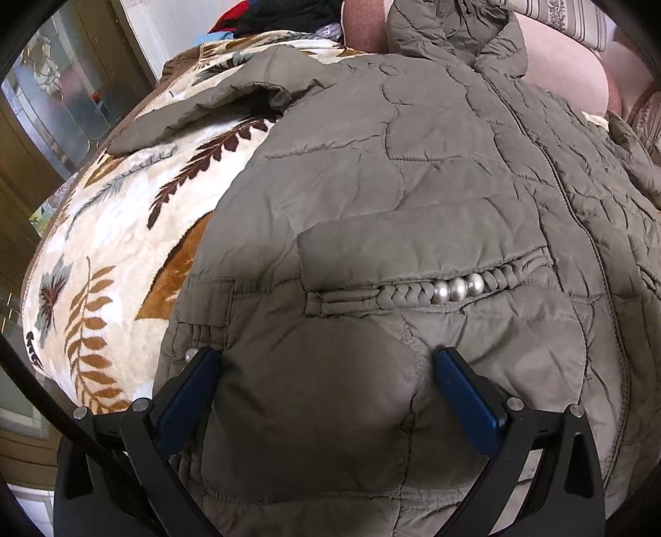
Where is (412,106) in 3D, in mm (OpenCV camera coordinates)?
(77, -155, 186)

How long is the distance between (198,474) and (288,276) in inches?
4.27

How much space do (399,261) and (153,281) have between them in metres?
0.17

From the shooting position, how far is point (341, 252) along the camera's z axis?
0.12 meters

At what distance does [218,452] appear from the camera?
0.274 ft

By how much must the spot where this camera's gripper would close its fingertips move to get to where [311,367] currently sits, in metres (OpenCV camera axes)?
(-0.007, 0.002, -0.033)

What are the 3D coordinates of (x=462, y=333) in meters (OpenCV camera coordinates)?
(0.058, 0.025, 0.098)

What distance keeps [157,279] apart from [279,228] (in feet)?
0.35

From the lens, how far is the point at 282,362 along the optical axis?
0.328ft

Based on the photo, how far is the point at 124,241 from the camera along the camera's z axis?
18.4 cm

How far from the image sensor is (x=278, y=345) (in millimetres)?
104

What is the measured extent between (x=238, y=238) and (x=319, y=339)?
0.07 m

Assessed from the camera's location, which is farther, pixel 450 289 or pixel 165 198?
pixel 165 198

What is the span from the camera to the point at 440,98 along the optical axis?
0.647 feet

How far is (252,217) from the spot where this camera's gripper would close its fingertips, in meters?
0.08

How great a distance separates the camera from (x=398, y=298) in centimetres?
10.6

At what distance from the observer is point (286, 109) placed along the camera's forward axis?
21.8 cm

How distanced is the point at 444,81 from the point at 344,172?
23.7cm

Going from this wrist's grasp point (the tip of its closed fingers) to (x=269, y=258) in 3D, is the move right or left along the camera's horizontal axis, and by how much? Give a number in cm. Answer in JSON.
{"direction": "left", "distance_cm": 2.9}

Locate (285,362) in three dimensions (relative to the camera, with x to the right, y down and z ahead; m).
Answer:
(-0.018, 0.036, 0.100)

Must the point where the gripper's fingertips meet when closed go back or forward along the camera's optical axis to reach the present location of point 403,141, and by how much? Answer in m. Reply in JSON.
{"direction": "forward", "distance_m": 0.027}

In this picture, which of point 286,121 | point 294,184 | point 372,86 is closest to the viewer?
point 294,184

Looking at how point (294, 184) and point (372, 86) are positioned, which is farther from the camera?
point (372, 86)

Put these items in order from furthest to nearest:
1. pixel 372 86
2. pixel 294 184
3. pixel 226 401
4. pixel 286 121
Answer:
pixel 372 86, pixel 286 121, pixel 294 184, pixel 226 401

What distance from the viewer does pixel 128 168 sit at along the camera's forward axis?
10.30 inches

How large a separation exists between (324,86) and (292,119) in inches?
2.91

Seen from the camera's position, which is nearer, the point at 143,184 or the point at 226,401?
the point at 226,401
